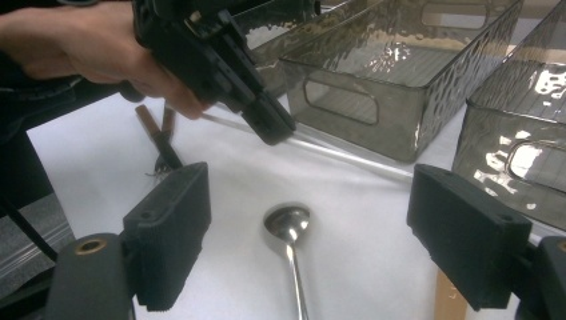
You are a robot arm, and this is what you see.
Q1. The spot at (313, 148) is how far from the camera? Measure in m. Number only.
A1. 0.301

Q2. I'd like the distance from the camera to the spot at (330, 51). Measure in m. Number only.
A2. 0.356

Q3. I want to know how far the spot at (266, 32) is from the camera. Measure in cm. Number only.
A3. 52.4

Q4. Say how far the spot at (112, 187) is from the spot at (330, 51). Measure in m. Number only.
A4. 0.294

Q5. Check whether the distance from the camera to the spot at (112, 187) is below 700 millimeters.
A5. Yes.

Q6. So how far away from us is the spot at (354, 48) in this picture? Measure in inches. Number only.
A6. 15.2

